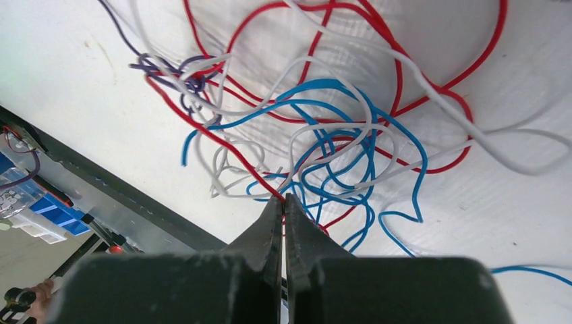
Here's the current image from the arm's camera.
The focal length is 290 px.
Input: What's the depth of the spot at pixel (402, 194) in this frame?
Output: 0.15 metres
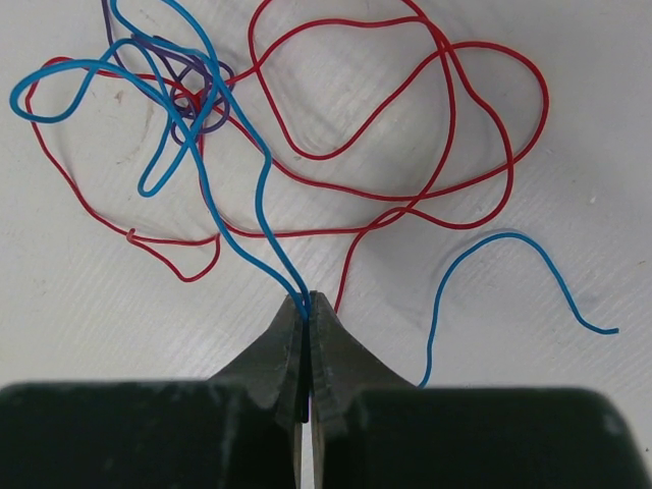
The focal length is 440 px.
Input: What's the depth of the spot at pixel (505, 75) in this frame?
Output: 0.16 metres
